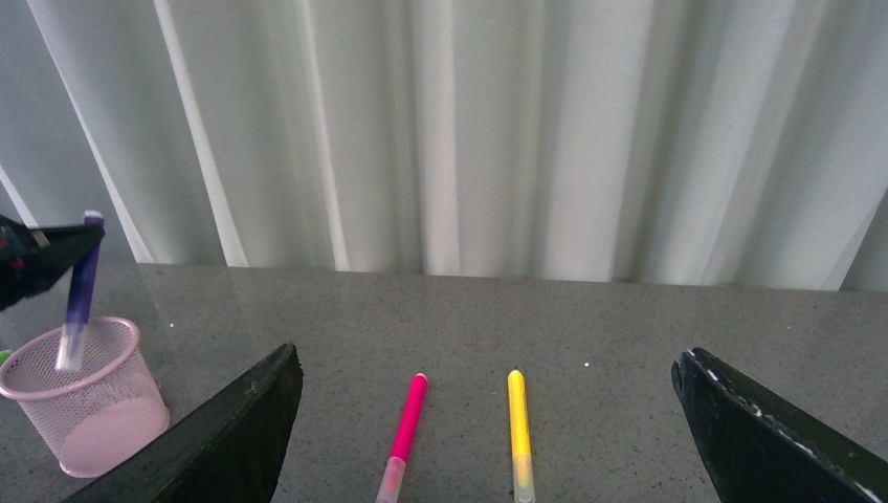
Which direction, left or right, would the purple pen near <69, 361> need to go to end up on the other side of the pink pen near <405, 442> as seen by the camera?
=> right
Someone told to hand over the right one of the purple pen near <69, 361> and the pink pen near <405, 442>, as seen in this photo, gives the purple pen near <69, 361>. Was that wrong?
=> yes
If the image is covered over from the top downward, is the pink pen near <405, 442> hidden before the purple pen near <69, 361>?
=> no
